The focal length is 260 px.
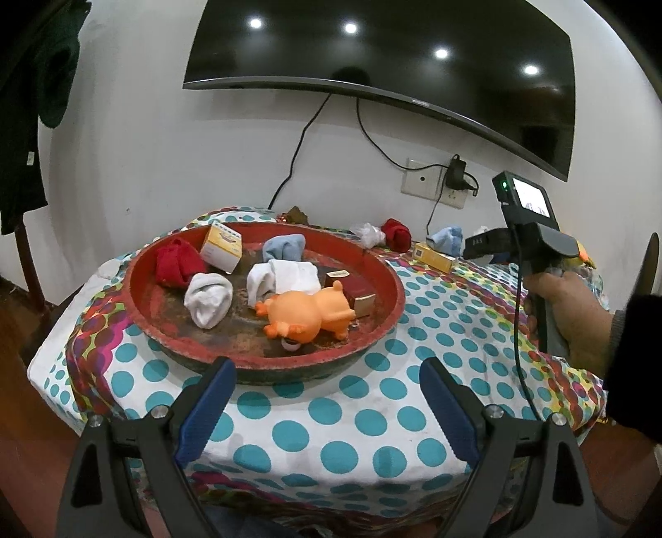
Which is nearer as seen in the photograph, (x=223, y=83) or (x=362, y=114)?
(x=223, y=83)

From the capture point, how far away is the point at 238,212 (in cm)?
47.8

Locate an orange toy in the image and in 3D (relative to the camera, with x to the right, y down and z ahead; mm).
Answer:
[308, 312], at (-15, 22, 208)

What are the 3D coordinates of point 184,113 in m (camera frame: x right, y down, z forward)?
(-0.349, -0.423, 0.444)

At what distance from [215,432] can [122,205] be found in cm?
75.4

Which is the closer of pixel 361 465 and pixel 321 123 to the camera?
pixel 361 465

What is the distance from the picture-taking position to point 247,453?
0.131 meters

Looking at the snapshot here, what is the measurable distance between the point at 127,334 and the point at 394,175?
573 mm

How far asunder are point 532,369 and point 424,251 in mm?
312

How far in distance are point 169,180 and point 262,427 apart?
64.1 cm

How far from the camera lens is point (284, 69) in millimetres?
337

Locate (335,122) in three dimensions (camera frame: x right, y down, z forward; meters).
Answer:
(0.020, -0.358, 0.476)

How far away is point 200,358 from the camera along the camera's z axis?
14.5 cm

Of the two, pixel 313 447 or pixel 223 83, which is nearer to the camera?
pixel 313 447

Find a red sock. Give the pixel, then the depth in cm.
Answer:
(176,265), 24.0 cm

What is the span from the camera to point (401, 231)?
0.493m

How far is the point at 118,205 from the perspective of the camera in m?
0.547

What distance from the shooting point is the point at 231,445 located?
0.435ft

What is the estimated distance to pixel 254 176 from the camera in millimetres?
535
